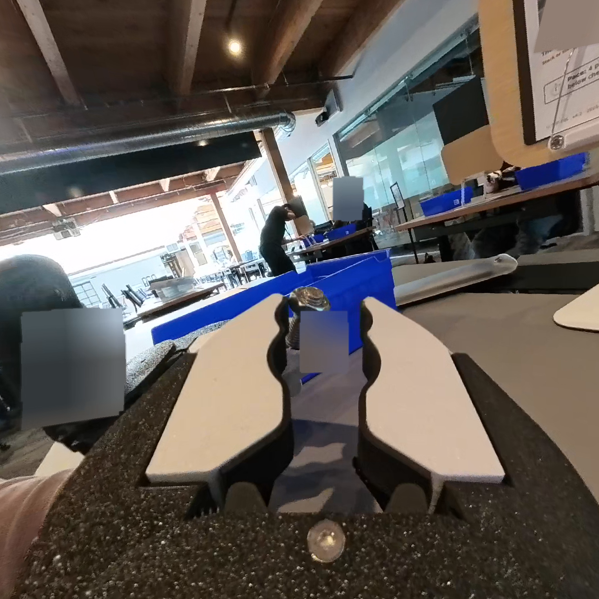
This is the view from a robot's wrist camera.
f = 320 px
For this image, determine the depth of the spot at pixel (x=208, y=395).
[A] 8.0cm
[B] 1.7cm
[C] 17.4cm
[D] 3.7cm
[A]
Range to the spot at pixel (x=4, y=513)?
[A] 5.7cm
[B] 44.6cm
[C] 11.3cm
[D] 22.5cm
[D]
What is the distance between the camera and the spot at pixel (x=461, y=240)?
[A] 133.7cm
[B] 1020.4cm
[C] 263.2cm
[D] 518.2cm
[C]
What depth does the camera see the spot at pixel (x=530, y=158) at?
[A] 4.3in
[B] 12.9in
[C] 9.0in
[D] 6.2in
[B]
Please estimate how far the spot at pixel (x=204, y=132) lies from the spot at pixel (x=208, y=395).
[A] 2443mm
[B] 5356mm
[B]
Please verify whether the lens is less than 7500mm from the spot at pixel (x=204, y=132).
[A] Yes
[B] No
[A]
